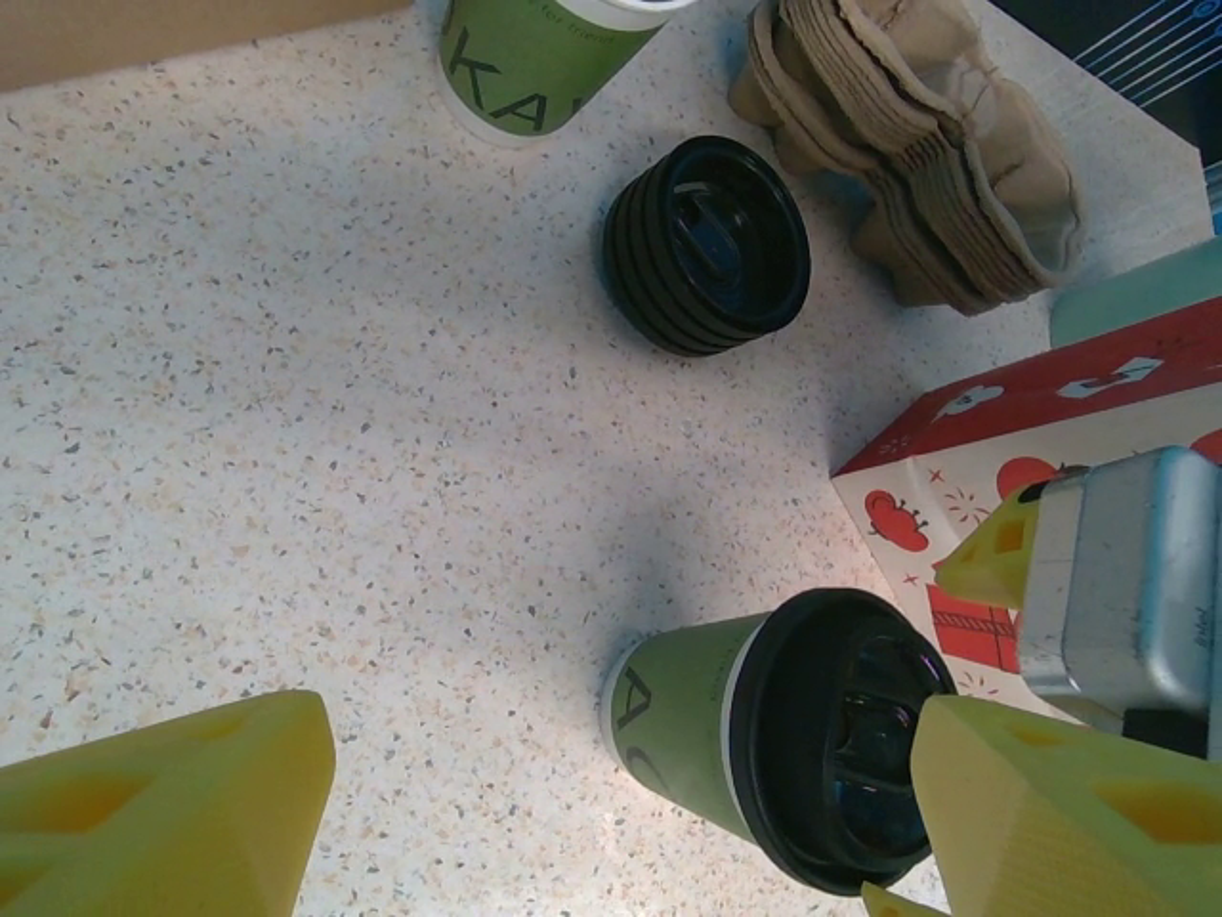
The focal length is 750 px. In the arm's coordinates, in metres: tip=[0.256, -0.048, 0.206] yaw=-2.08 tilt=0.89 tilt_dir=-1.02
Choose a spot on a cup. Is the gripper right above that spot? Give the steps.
Cup: pixel (736, 736)
Spot straight below the gripper: (331, 683)
Error right in the image ≈ 0.093 m
Error up in the image ≈ -0.012 m
Image right, in the arm's axes = (cos(yaw), sin(yaw)) = (cos(-2.08), sin(-2.08)) = (-0.487, -0.873)
Image up, in the arm's axes = (-sin(yaw), cos(yaw)) = (0.873, -0.487)
Move = error right × image right + error up × image up = 0.093 × (-0.487, -0.873) + (-0.012) × (0.873, -0.487) = (-0.056, -0.075) m
Target = tip + move = (0.256, -0.048) + (-0.056, -0.075) = (0.200, -0.123) m
Distance to move = √((-0.056)² + (-0.075)²) = 0.094 m
Lined up (within 0.02 m)? 0.094 ≥ 0.02, so no
